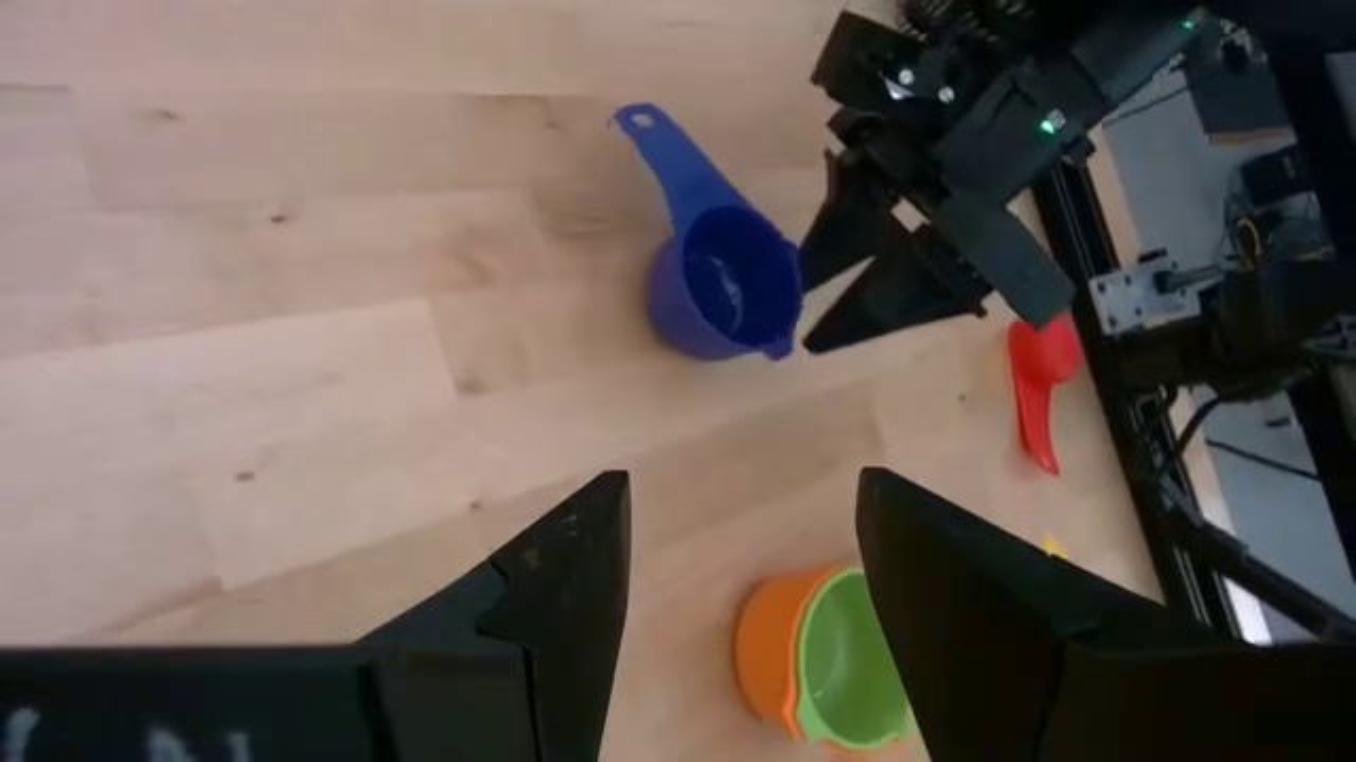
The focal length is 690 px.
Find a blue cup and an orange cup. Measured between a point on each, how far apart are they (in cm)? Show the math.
Blue cup: pixel (723, 288), depth: about 37.0 cm
Orange cup: pixel (774, 610), depth: about 33.0 cm
Difference across the image: about 16.2 cm
Depth difference = 37.0 - 33.0 = 4.0 cm
Total distance = sqrt(difference across the image^2 + depth difference^2) = sqrt(16.2^2 + 4.0^2) = 16.7 cm
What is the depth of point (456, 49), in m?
0.328
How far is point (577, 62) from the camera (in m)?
0.364
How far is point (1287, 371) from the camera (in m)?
0.500
